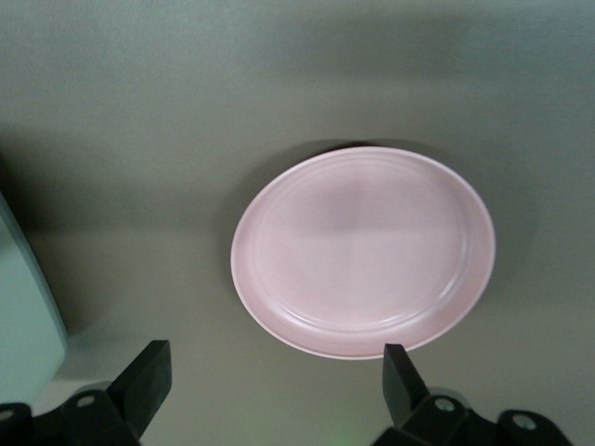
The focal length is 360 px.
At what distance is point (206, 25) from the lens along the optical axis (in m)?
0.220

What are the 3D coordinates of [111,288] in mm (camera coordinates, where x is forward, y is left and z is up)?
(327, 173, -56)

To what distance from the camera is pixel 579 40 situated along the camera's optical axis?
0.221 metres

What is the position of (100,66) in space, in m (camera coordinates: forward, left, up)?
(0.233, 0.130, 0.105)

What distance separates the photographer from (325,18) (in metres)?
0.217

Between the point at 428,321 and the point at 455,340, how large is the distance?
0.058 meters

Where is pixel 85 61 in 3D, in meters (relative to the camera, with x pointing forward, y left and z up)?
(0.231, 0.140, 0.107)

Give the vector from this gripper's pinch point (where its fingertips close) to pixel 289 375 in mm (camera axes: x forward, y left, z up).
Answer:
(218, 1, -96)

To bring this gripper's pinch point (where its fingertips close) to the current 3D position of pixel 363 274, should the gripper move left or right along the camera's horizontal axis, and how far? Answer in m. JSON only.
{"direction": "right", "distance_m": 0.065}

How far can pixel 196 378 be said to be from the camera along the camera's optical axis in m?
0.388

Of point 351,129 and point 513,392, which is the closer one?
point 351,129

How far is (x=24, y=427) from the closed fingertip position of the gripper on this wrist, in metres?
0.093

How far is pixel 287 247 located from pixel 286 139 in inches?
3.47

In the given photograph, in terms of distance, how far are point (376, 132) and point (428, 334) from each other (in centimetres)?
18.4

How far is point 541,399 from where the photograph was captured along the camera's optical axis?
39.1 centimetres

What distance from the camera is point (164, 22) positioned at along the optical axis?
220 millimetres

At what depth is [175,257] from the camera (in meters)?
0.308

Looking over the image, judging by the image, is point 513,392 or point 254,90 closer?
point 254,90

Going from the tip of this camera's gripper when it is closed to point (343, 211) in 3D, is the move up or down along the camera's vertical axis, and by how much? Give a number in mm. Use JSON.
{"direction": "up", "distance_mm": 74}

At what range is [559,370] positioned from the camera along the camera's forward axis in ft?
1.206

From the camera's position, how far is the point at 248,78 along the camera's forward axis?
0.235 m

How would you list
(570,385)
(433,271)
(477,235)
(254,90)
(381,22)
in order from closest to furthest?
(381,22)
(254,90)
(477,235)
(433,271)
(570,385)

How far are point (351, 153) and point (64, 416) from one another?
0.207 meters

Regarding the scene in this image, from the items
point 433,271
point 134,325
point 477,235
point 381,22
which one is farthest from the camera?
point 134,325

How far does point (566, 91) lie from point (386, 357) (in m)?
0.219

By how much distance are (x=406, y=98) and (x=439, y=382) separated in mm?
299
